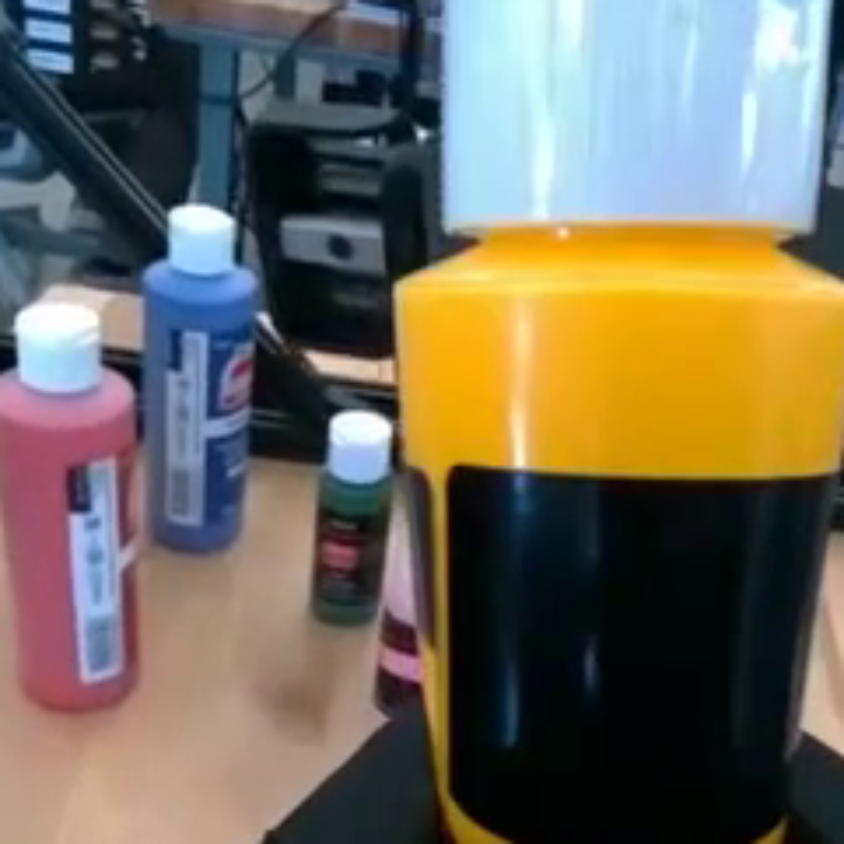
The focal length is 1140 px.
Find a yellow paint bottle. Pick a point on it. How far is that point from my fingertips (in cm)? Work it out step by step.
Where the fingertips would meet: at (595, 749), depth ≈ 10.9 cm
Yellow paint bottle: at (625, 348), depth ≈ 6.8 cm
Ahead = object depth - fingertip depth = 6.8 - 10.9 = -4.1 cm
Right of the fingertips ≈ -0.2 cm
Down from the fingertips ≈ -3.1 cm
Total distance = √(ahead² + right² + down²) = √((-4.1)² + (-0.2)² + (-3.1)²) = 5.1 cm
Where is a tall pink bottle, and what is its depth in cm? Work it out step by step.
Pixel: (64, 418)
Edge pixels: (0, 507), (129, 504)
Size in pixels = √((129 - 0)² + (507 - 504)²) = 129 px
Actual size ≈ 4.6 cm
Depth = focal length × actual size / size in pixels = 1140 × 4.6 / 129 = 40.7 cm
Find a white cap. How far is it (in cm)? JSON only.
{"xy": [635, 40], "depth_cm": 6.8}
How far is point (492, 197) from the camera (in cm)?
7.4
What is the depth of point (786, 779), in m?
0.083
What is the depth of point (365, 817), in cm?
7.8
